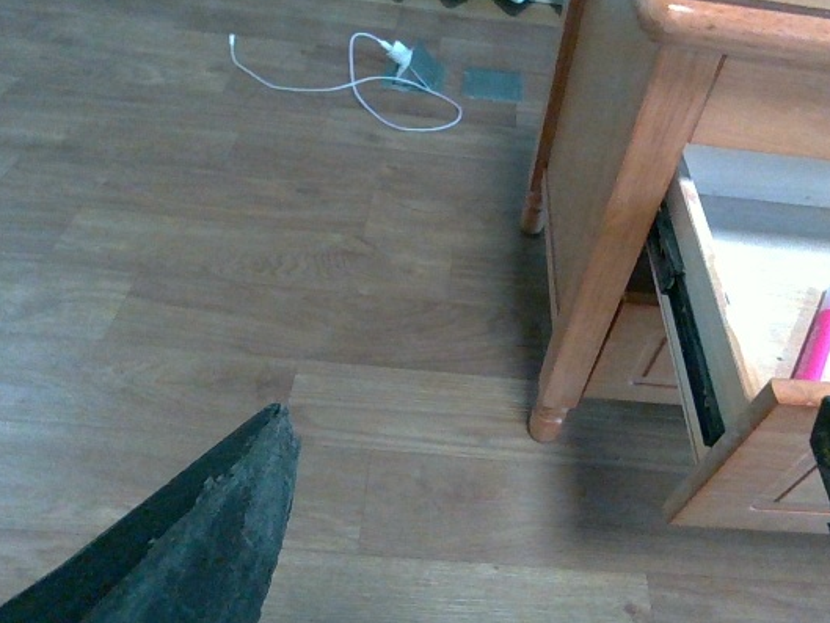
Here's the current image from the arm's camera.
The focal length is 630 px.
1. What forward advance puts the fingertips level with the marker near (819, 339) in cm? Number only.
29.6
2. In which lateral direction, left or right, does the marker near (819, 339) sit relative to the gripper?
right
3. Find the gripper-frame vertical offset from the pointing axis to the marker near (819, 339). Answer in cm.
down by 17.8
